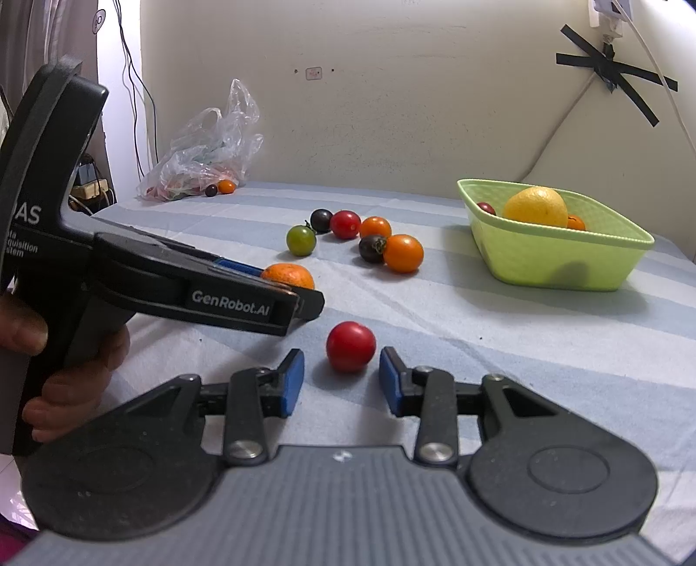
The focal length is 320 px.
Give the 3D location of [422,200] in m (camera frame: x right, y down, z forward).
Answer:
(0.122, -0.119, 0.466)

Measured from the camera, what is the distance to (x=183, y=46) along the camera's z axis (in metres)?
0.569

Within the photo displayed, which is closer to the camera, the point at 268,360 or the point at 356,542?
the point at 356,542

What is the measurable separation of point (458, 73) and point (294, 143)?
1.073 feet

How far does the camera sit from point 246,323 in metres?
0.121

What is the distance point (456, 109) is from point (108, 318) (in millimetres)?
506

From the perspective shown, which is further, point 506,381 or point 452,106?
point 452,106

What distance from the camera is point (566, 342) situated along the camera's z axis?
0.529 ft

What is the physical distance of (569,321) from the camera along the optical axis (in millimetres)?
178

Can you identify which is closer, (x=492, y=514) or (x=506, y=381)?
(x=492, y=514)

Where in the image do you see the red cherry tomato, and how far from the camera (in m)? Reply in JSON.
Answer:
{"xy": [350, 346], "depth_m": 0.145}

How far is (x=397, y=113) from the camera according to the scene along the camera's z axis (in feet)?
1.552

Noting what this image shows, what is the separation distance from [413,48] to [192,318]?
513 mm

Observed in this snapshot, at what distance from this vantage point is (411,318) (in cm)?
19.9

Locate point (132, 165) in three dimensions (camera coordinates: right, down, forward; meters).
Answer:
(-0.587, -0.325, 0.741)

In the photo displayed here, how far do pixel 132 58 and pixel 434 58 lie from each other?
0.808m

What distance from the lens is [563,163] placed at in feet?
1.264

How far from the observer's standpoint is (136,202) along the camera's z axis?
1.923 ft
